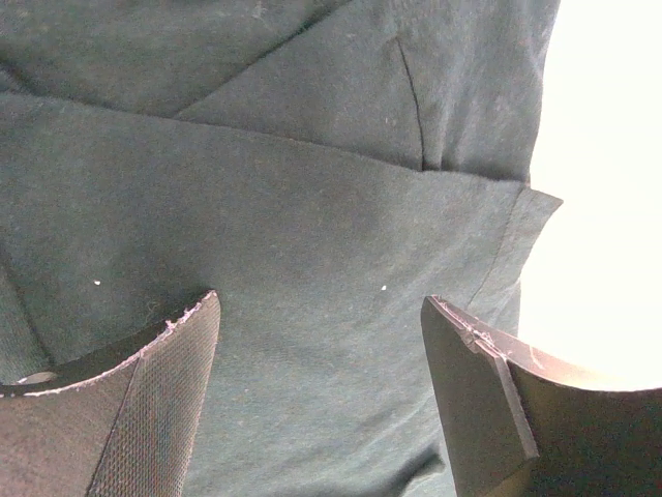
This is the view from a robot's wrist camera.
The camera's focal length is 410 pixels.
[request] So which is further, the dark cloth near (310, 207) or point (117, 64)?
(A) the dark cloth near (310, 207)
(B) point (117, 64)
[reply] (A)
[request] am i right that point (570, 344) is further from camera than point (604, 117)
(A) No
(B) Yes
[reply] (B)
[request] In this photo, does point (511, 320) lie less than 23 inches from the point the shot was taken from?
(A) No
(B) Yes
[reply] (B)
[request] From the camera, how far is point (350, 292)?
(A) 7 inches
(B) 12 inches
[reply] (A)
[request] Guess how far point (590, 347) is from the lens.
(A) 9 inches
(B) 14 inches
[reply] (B)
[request] What's the z-distance of point (349, 148) from the camera? A rough figure will do.
[reply] 6 inches
